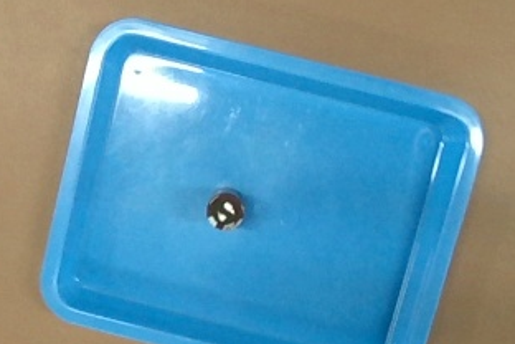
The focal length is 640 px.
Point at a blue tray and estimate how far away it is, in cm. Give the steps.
Position in the image: (352, 166)
Edge pixels: (67, 161), (450, 256)
Size in the image = √((450 - 67)² + (256 - 161)²) = 395 px
Actual size ≈ 33.2 cm
Distance from the camera = focal length · actual size / size in the image = 640 · 33.2 / 395 = 53.8 cm
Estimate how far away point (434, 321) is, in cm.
57.0
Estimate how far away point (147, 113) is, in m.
0.55
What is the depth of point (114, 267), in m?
0.57
